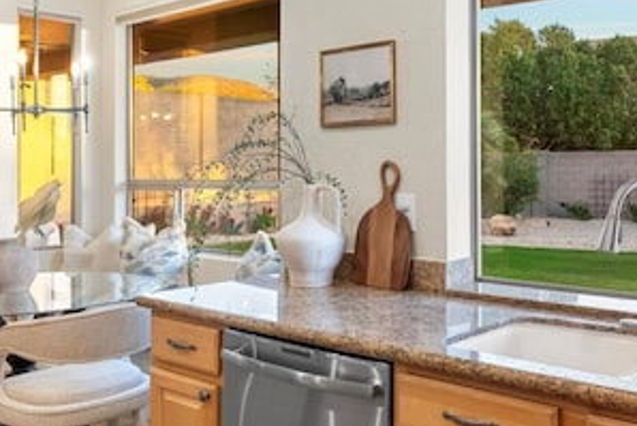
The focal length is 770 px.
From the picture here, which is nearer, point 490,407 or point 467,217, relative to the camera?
point 490,407

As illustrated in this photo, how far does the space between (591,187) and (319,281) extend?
0.93 metres

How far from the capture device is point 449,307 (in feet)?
7.35

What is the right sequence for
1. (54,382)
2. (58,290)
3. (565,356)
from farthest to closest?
(58,290) > (54,382) > (565,356)

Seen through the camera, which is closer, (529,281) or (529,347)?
(529,347)

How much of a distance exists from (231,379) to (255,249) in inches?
72.4

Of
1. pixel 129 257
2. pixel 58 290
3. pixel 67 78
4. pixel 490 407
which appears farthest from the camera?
pixel 67 78

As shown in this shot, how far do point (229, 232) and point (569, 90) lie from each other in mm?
2712

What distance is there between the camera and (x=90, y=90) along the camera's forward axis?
5.57m

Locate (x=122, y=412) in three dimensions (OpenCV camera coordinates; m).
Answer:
(-0.73, 0.75, 3.13)

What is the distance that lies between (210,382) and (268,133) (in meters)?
1.81

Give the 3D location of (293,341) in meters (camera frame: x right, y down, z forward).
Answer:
(-0.06, 0.33, 2.03)

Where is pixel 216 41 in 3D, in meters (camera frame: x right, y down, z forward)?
(-0.63, -1.08, 4.86)

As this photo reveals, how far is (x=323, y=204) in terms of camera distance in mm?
2776

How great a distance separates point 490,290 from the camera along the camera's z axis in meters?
2.40

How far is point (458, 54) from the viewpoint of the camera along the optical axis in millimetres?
2427

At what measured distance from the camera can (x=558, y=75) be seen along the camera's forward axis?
2388 millimetres

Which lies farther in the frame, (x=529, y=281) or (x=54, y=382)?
(x=54, y=382)

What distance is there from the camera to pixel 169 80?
17.1 feet

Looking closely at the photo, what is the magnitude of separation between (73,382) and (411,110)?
1.71 meters

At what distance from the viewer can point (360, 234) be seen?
262 centimetres

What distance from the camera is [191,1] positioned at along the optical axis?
4.85 meters

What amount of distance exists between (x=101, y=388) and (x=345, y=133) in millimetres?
1376
